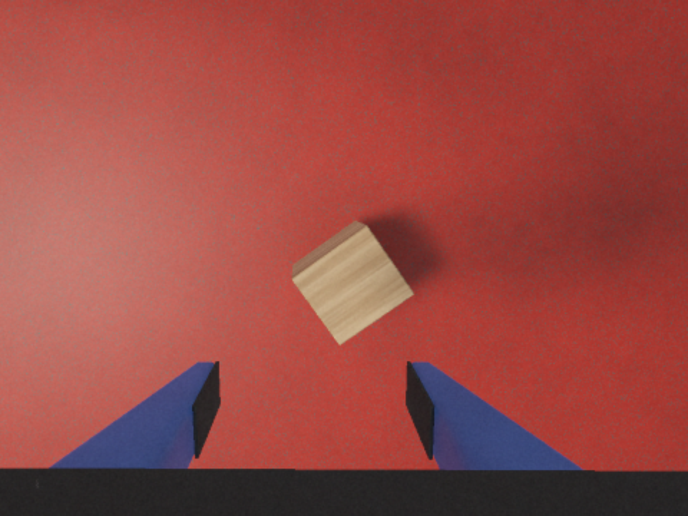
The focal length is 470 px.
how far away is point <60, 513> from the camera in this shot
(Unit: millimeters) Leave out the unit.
66
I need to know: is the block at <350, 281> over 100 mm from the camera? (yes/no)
yes
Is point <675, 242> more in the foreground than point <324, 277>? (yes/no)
no
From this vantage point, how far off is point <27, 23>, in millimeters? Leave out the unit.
318
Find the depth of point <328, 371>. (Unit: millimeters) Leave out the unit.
373
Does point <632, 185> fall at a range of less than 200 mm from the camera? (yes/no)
no
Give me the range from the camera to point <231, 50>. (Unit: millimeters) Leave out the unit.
335
